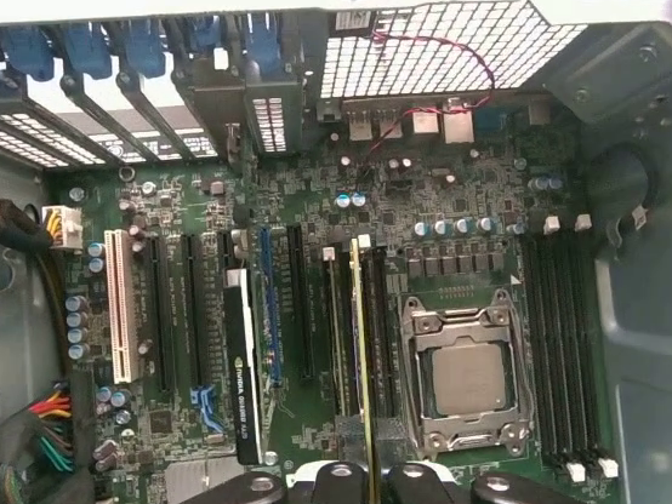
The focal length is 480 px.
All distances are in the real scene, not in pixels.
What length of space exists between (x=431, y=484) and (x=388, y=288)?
191 millimetres

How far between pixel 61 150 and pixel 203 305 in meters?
0.11

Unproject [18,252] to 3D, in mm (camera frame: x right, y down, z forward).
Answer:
(-161, 0, 242)

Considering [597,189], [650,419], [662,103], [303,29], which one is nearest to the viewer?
[303,29]

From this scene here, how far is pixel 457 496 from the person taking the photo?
0.335 ft

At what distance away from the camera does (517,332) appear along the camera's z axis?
0.29 meters

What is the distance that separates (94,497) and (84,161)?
0.592 feet

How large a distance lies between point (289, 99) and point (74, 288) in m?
0.17

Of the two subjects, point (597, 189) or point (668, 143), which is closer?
point (668, 143)

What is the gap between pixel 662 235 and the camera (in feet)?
0.82

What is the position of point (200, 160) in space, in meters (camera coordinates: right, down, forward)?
(-0.081, -0.055, 0.288)

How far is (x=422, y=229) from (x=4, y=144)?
0.22m

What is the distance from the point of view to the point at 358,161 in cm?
29.5

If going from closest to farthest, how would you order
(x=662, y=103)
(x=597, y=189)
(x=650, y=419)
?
(x=662, y=103) → (x=650, y=419) → (x=597, y=189)

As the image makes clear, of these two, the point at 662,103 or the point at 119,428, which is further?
the point at 119,428

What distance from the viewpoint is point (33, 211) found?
26.8 cm

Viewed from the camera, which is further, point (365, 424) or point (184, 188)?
point (184, 188)

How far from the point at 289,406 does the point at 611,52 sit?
0.24m

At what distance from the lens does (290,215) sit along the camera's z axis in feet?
0.96

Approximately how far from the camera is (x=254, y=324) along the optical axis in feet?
0.71

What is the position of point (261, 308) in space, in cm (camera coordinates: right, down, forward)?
(-3.7, 2.8, 23.6)

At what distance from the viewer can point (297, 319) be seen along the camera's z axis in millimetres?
284

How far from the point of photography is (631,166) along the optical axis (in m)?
0.27
